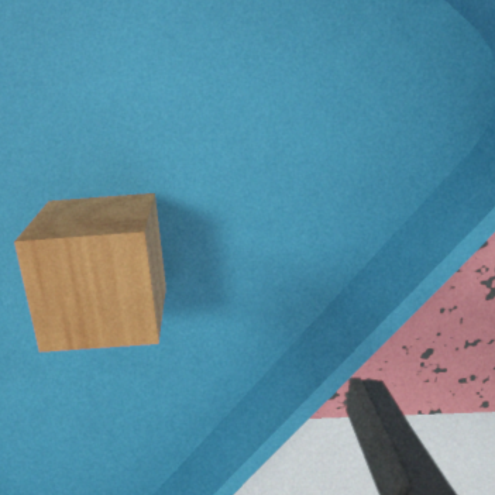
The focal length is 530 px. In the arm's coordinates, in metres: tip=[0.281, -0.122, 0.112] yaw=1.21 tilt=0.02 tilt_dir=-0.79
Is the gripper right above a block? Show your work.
Block: at (93, 272)
Where the gripper would land: (172, 211)
Offset right in the picture ≈ -0.022 m
Offset up in the picture ≈ -0.006 m
Picture right, in the arm's axes = (cos(yaw), sin(yaw)) = (cos(1.21), sin(1.21)) = (0.353, 0.936)
Picture up, in the arm's axes = (-sin(yaw), cos(yaw)) = (-0.936, 0.353)
Move = offset right × picture right + offset up × picture up = -0.022 × (0.353, 0.936) + (-0.006) × (-0.936, 0.353) = (-0.002, -0.023) m
Target = tip + move = (0.281, -0.122) + (-0.002, -0.023) = (0.279, -0.145) m
Distance to move = √((-0.002)² + (-0.023)²) = 0.023 m
Lined up (within 0.02 m)? 0.023 ≥ 0.02, so no
